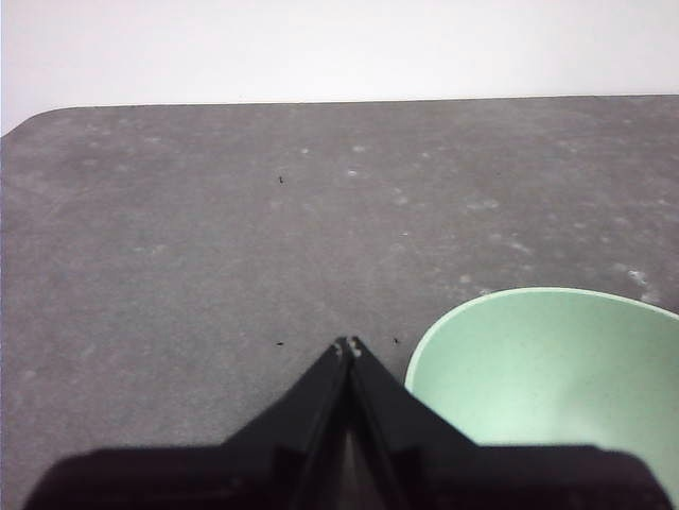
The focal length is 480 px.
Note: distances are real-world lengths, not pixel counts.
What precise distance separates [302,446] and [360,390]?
0.079 ft

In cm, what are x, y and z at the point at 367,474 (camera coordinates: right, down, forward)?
(0.4, 4.3, 9.4)

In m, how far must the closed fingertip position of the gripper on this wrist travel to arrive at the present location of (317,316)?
0.20

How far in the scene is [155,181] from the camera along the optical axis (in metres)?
0.51

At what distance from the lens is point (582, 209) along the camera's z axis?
0.46 m

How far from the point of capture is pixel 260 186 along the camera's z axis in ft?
1.64

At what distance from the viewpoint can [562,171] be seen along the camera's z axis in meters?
0.54

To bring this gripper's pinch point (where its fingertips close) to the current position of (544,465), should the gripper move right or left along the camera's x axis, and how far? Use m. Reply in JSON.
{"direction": "right", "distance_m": 0.022}

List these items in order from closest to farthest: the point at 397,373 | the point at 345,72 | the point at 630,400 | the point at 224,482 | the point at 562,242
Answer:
the point at 224,482, the point at 630,400, the point at 397,373, the point at 562,242, the point at 345,72

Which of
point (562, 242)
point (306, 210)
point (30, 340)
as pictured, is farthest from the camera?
point (306, 210)

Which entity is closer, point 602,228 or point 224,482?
point 224,482

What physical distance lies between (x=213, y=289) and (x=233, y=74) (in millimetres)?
495

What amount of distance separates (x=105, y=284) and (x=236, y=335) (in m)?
0.12

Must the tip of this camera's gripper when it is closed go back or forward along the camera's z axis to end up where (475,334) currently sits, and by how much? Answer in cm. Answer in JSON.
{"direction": "forward", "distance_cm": 9.4}

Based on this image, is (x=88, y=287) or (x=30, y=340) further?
(x=88, y=287)

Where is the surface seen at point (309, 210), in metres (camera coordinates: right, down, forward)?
(-0.037, -0.042, 0.458)

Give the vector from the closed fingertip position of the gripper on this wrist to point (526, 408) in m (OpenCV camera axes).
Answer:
(0.090, 0.050, 0.110)

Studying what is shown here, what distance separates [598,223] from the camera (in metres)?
0.44

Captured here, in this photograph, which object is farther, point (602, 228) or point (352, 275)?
point (602, 228)

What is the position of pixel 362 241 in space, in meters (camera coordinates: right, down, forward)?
(0.013, -0.012, 0.412)

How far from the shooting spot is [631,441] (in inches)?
8.87

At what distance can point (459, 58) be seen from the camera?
2.495ft

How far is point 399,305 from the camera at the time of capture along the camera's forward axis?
0.34 meters

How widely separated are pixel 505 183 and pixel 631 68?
0.47 m

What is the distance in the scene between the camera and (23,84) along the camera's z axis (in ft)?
2.33

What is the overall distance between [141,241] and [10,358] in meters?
0.14

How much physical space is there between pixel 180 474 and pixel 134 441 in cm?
22.6
